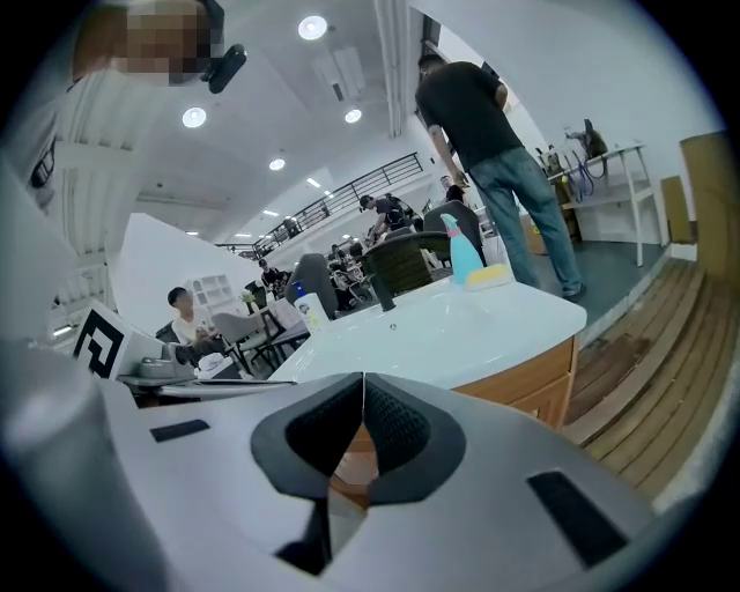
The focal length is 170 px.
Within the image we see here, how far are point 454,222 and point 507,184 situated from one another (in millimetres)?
690

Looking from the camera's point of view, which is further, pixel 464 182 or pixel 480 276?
pixel 464 182

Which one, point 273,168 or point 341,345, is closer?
point 341,345

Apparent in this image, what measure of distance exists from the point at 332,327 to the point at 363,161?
6.52 m

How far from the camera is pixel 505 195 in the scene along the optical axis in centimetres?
73.6

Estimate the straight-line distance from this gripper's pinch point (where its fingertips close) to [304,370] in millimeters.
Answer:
336

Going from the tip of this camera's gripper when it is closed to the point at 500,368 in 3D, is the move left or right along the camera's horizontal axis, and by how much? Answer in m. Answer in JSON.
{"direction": "right", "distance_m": 0.163}

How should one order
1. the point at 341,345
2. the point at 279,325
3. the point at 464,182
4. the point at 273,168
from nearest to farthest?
the point at 341,345
the point at 464,182
the point at 279,325
the point at 273,168

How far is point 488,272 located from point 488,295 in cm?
5.8

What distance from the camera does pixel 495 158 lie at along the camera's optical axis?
0.64m

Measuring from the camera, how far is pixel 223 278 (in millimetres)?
3451

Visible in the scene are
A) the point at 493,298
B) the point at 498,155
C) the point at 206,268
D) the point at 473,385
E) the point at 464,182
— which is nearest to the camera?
the point at 473,385

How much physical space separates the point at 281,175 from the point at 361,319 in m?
6.54

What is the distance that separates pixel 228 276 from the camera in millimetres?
3602

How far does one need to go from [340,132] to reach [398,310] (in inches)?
251.55

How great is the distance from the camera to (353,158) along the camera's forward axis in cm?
511.6

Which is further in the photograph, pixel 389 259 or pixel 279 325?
pixel 279 325

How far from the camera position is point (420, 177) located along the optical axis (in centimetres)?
504.5

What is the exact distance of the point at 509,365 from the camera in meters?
0.17

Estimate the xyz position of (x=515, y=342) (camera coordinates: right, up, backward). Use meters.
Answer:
(0.180, -0.064, -0.174)

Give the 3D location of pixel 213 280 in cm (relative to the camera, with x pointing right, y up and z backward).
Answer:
(-347.9, 23.2, -313.6)

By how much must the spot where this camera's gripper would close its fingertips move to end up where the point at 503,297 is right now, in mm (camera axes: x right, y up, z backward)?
(256, 40, -171)

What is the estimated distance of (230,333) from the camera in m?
1.17

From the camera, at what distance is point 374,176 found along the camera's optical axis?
532.0 centimetres

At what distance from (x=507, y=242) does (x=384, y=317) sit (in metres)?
0.88

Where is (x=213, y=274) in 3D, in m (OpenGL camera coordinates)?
(-3.539, 0.367, -3.185)

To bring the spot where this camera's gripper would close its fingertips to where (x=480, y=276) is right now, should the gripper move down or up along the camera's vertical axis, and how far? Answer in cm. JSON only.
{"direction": "up", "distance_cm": 8.4}
